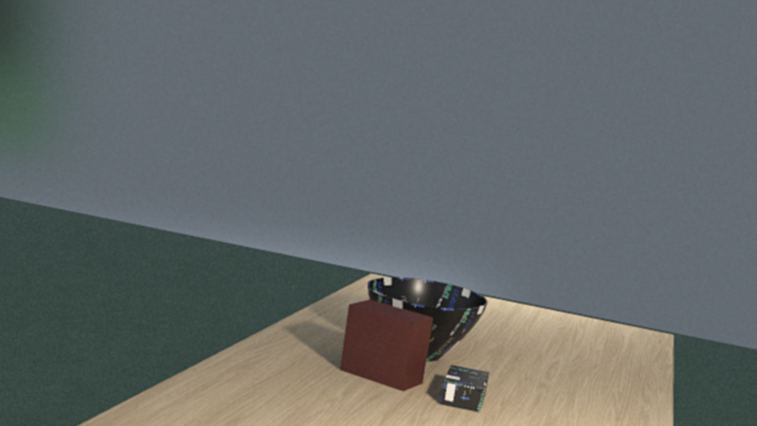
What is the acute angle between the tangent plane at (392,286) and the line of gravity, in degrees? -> 18°
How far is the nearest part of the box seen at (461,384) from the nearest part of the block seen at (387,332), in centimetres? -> 3 cm
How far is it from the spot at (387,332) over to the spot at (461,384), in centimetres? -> 11 cm
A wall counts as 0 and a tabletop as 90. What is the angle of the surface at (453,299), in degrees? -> 22°
